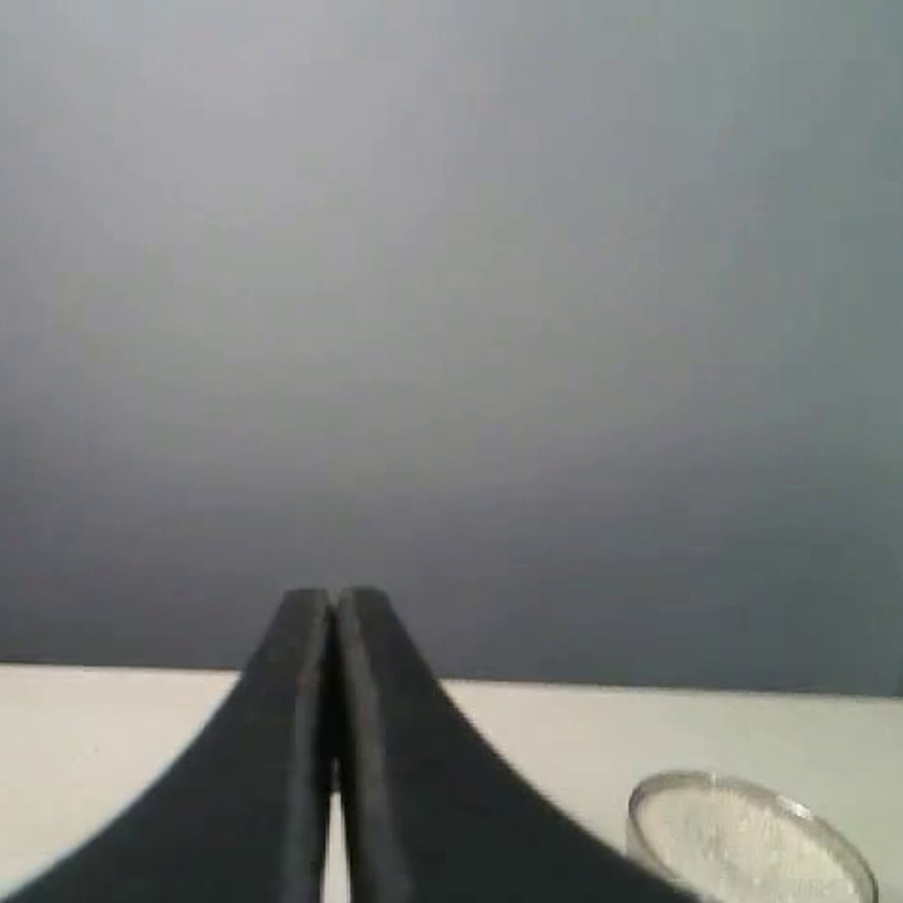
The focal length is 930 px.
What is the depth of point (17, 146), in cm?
90.0
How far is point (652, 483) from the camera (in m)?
1.049
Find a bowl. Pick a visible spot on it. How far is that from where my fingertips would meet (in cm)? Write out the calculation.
Where the fingertips would meet: pixel (335, 660), depth ≈ 12.0 cm
Bowl: pixel (746, 843), depth ≈ 59.0 cm
Ahead = object depth − fingertip depth = 59.0 − 12.0 = 47.0 cm
Right of the fingertips ≈ 26.4 cm
Down from the fingertips ≈ 23.8 cm
Total distance = √(ahead² + right² + down²) = √(47.0² + 26.4² + 23.8²) = 58.9 cm
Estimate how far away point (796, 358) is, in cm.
103.7
